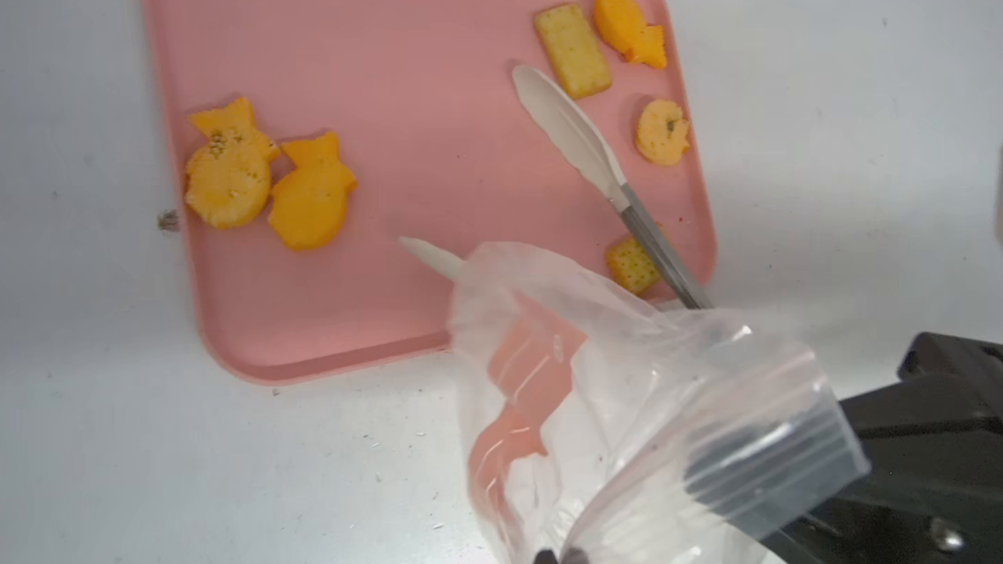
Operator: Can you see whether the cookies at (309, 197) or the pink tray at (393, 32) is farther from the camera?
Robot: pink tray
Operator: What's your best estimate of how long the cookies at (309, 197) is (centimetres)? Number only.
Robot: 6.4
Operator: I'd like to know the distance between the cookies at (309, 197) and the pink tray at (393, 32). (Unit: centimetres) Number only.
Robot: 11.7
